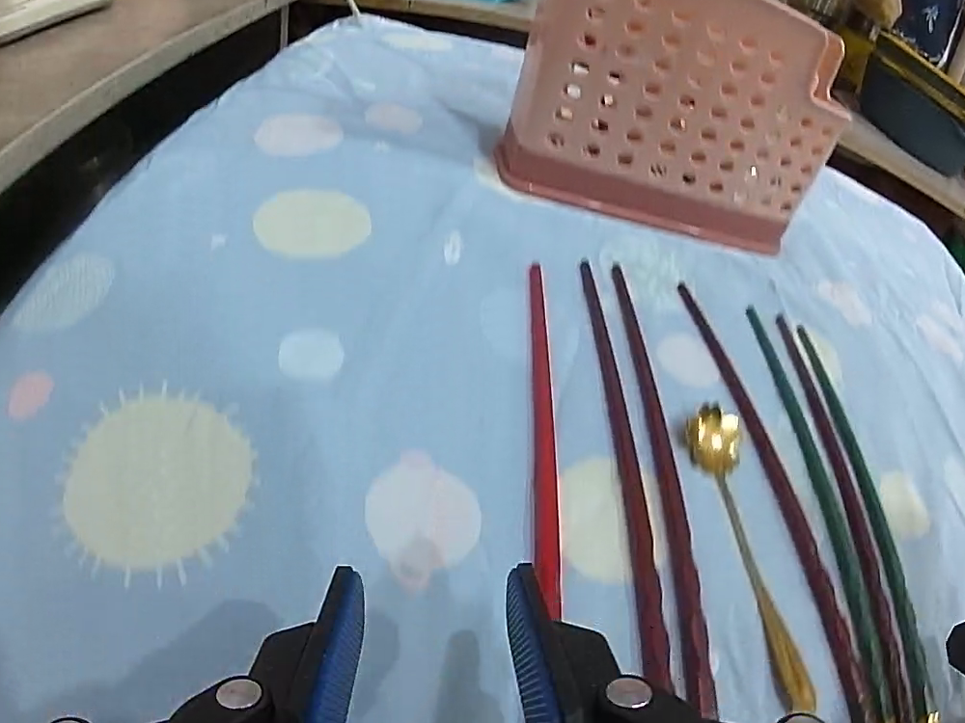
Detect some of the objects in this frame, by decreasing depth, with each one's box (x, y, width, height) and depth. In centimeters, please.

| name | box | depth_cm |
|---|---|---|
| gold spoon | [685, 404, 131, 309] | 20.2 |
| dark red chopstick | [580, 261, 95, 434] | 16.9 |
| dark red chopstick | [612, 265, 106, 453] | 15.9 |

